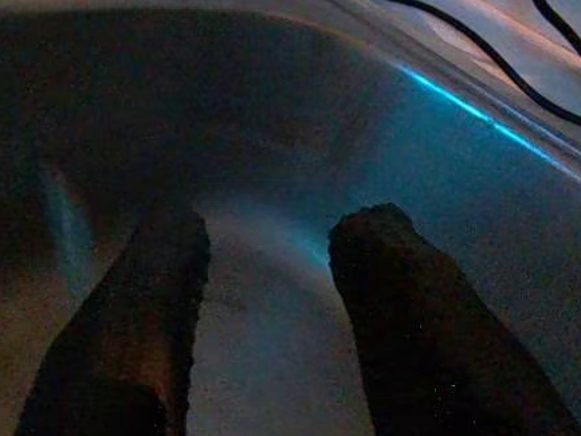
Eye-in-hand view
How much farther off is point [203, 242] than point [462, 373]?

My estimate is 0.03 m.

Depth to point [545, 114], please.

It's about 0.35 m away.

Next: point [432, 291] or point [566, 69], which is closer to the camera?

I'd say point [432, 291].

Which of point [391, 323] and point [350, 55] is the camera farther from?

Probably point [350, 55].

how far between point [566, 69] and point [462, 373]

Roughly 0.36 m.

